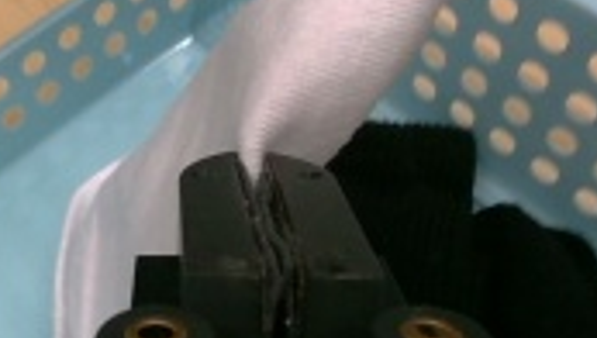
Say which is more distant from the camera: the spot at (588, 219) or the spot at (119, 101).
the spot at (119, 101)

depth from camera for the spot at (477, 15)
216 millimetres

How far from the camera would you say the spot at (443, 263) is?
220 millimetres

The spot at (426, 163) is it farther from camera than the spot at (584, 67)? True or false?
true

